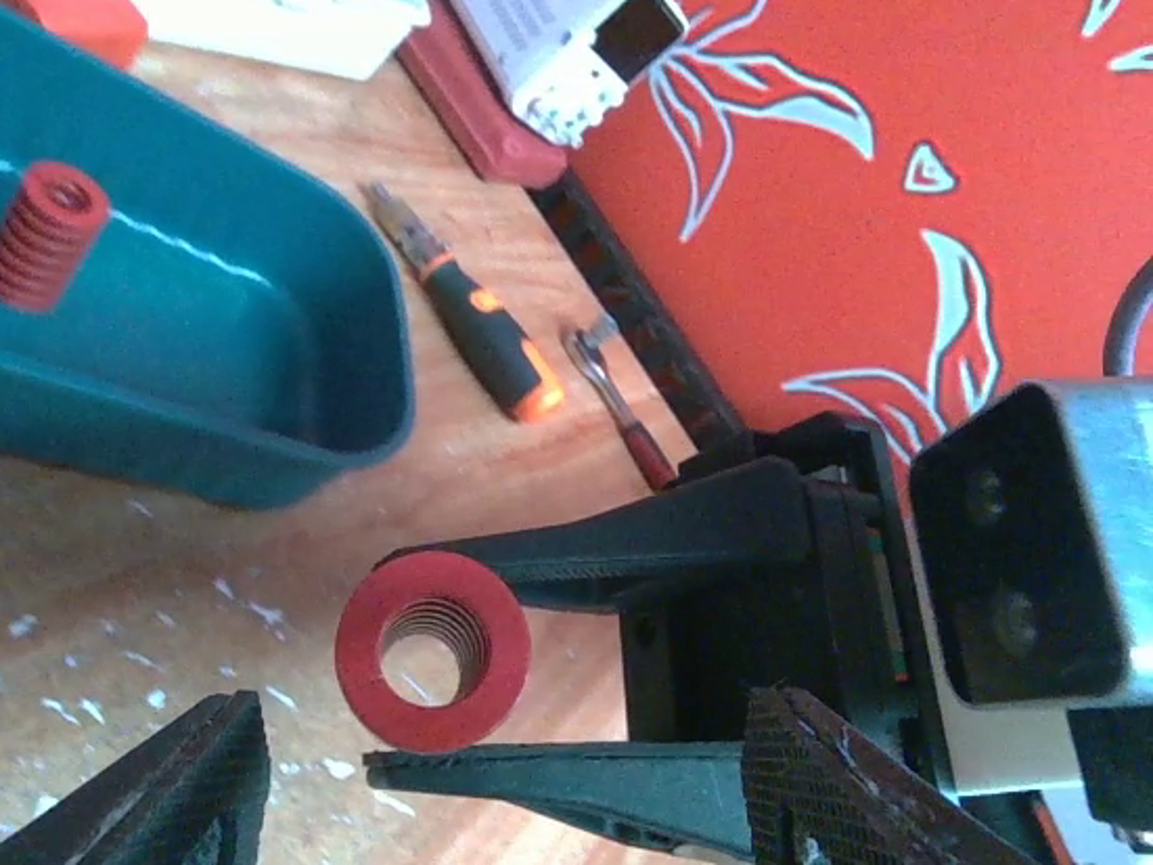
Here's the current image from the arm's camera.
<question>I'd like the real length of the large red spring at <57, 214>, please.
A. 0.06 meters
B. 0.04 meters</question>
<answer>A</answer>
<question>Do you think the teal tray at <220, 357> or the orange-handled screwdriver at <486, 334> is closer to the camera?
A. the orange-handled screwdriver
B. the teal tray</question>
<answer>B</answer>
